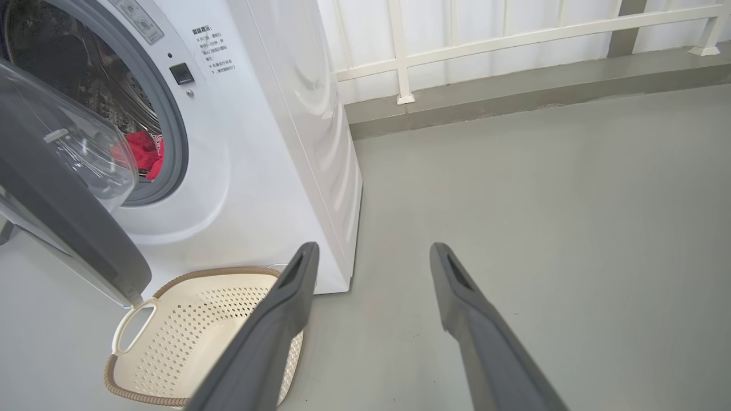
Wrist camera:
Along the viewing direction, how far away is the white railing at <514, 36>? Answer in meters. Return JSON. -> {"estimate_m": 0.994}
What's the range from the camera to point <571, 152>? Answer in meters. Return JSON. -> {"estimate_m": 0.781}
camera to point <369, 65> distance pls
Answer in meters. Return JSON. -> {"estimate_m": 1.062}
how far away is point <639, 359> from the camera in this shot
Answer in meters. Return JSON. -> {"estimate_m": 0.388}
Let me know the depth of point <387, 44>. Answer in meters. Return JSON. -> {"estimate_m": 1.085}
